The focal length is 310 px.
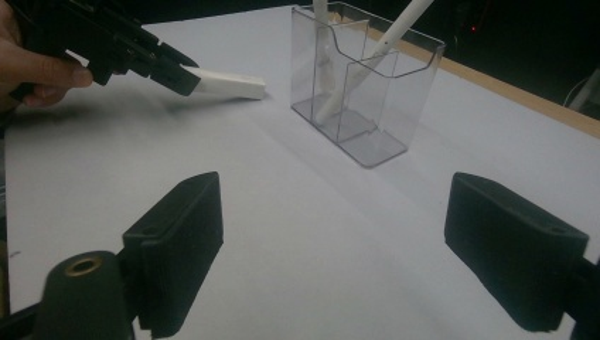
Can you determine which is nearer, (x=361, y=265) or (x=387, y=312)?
(x=387, y=312)

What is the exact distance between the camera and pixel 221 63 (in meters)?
0.417

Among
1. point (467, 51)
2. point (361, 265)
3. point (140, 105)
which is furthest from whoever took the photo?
point (467, 51)

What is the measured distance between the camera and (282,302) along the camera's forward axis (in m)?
0.178

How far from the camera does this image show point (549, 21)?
1.380 metres

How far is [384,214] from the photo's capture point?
234 mm

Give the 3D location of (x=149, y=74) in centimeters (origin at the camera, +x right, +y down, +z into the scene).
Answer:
(-13.5, -8.5, 27.4)

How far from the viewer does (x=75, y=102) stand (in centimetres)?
32.0

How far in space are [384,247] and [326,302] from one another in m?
0.059

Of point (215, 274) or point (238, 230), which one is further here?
point (238, 230)

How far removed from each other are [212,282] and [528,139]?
1.123ft

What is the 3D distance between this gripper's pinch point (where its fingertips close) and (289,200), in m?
0.128

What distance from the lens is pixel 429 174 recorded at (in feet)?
0.893

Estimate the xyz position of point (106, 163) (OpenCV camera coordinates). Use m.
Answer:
(-0.161, -0.005, 0.255)

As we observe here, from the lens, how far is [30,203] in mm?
220

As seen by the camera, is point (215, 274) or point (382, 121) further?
point (382, 121)

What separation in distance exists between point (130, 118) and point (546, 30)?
1795mm

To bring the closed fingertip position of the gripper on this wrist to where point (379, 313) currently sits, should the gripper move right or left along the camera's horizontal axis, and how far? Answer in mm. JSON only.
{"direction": "right", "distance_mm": 37}

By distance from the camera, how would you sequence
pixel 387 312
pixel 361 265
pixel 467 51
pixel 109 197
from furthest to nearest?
pixel 467 51 > pixel 109 197 > pixel 361 265 > pixel 387 312

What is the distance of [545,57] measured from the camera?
1.441 metres

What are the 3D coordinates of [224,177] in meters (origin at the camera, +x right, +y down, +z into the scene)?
(-0.062, 0.007, 0.252)

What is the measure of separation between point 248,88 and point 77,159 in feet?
0.578

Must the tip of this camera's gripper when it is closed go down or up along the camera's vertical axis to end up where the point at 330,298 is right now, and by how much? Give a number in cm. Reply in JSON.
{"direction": "down", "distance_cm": 6.9}

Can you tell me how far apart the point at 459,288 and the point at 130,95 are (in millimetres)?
358

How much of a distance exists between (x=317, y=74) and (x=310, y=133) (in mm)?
59

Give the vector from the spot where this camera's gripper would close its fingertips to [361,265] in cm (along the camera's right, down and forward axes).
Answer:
(3.1, 5.6, 8.7)

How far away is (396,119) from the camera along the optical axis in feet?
0.822
